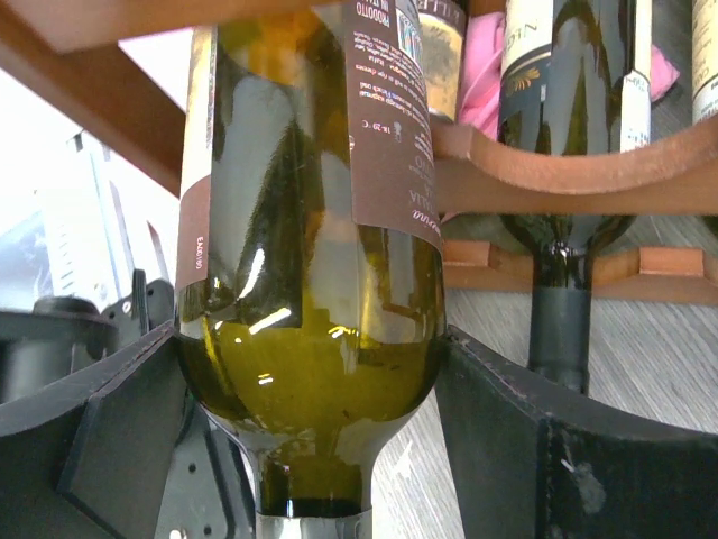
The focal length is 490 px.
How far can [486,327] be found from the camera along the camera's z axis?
11.85 inches

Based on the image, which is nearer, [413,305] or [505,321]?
[413,305]

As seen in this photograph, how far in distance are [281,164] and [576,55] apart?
208 mm

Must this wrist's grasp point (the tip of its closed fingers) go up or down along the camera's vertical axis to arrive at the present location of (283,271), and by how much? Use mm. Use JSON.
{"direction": "up", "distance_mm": 20}

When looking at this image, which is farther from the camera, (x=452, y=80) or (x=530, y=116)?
(x=452, y=80)

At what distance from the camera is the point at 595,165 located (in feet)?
0.590

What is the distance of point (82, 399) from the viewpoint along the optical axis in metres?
0.083

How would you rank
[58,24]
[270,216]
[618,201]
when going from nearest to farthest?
1. [270,216]
2. [58,24]
3. [618,201]

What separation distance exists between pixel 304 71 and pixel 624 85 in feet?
0.653

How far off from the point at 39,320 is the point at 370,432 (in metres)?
0.194

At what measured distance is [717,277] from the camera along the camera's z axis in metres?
0.246

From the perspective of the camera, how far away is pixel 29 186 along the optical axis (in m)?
0.477

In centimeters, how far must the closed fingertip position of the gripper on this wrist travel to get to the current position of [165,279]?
27.1

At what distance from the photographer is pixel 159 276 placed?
1.243 feet

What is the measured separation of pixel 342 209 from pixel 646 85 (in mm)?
223

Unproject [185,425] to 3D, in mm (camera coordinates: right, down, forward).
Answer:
(-118, 106, 320)

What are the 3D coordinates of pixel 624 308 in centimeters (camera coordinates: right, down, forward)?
(14.8, 2.2, 28.3)

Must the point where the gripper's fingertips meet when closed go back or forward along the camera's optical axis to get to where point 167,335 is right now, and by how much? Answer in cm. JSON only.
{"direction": "back", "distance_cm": 2.2}

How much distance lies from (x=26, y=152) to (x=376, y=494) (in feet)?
1.560

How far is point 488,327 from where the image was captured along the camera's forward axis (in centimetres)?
30.0

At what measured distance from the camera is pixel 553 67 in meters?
0.255

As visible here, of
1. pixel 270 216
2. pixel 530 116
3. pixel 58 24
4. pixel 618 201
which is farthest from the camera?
pixel 530 116

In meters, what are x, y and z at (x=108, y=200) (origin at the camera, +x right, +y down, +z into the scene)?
(-0.230, -0.063, 0.428)

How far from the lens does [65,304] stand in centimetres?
24.4

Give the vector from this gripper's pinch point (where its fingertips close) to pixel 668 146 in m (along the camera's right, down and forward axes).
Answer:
(0.115, -0.060, 0.017)

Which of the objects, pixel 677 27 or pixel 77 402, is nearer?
pixel 77 402

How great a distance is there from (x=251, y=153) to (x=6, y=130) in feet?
1.560
